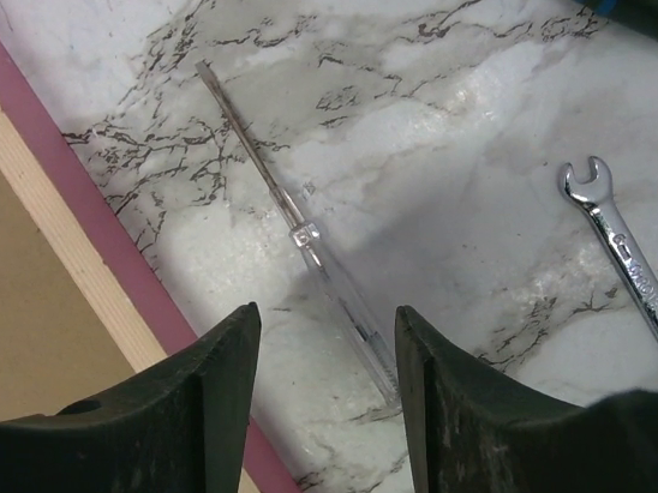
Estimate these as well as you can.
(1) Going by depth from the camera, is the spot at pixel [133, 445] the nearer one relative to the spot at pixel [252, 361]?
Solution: yep
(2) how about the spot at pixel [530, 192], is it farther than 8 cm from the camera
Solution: yep
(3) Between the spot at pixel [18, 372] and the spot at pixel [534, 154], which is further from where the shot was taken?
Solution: The spot at pixel [18, 372], it's more distant.
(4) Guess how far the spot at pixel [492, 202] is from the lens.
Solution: Roughly 15.0 cm.
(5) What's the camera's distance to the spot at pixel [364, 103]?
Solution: It's roughly 15.5 cm from the lens.
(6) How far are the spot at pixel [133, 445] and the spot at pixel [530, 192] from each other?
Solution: My estimate is 13.1 cm.
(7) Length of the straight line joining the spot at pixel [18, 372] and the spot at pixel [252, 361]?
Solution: 11.9 cm
